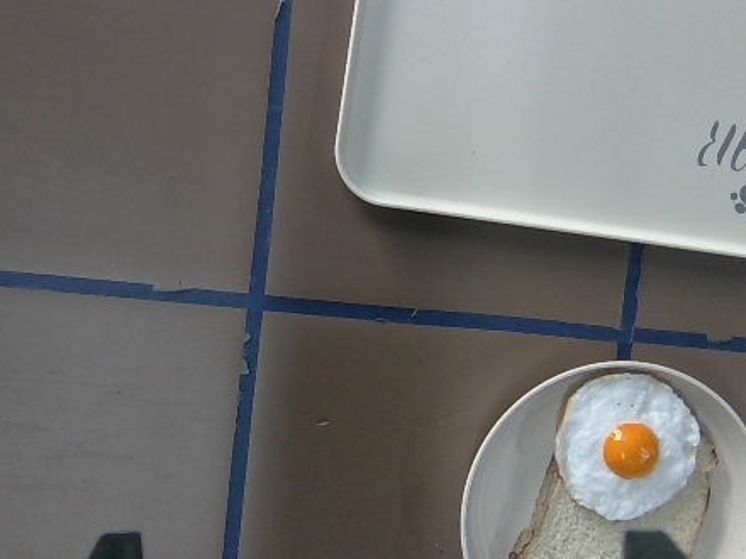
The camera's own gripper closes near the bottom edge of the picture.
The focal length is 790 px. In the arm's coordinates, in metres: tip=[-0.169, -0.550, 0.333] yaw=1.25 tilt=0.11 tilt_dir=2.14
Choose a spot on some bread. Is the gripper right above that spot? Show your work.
Bread: pixel (568, 554)
Going straight down, the gripper lands at: (300, 349)
Gap right in the image ≈ 0.167 m
Gap up in the image ≈ -0.133 m
Image right, in the arm's axes = (cos(yaw), sin(yaw)) = (cos(1.25), sin(1.25)) = (0.315, 0.949)
Image up, in the arm's axes = (-sin(yaw), cos(yaw)) = (-0.949, 0.315)
Move = gap right * image right + gap up * image up = 0.167 * (0.315, 0.949) + (-0.133) * (-0.949, 0.315) = (0.179, 0.117) m
New position = tip + move = (-0.169, -0.550) + (0.179, 0.117) = (0.010, -0.433) m
Length of the move = sqrt(0.179^2 + 0.117^2) = 0.214 m
Lined up (within 0.02 m)? 0.214 >= 0.02, so no
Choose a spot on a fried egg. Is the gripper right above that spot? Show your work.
Fried egg: pixel (628, 436)
Going straight down, the gripper lands at: (300, 349)
Gap right in the image ≈ 0.197 m
Gap up in the image ≈ -0.055 m
Image right, in the arm's axes = (cos(yaw), sin(yaw)) = (cos(1.25), sin(1.25)) = (0.315, 0.949)
Image up, in the arm's axes = (-sin(yaw), cos(yaw)) = (-0.949, 0.315)
Move = gap right * image right + gap up * image up = 0.197 * (0.315, 0.949) + (-0.055) * (-0.949, 0.315) = (0.114, 0.170) m
New position = tip + move = (-0.169, -0.550) + (0.114, 0.170) = (-0.055, -0.380) m
Length of the move = sqrt(0.114^2 + 0.170^2) = 0.205 m
Lined up (within 0.02 m)? 0.205 >= 0.02, so no
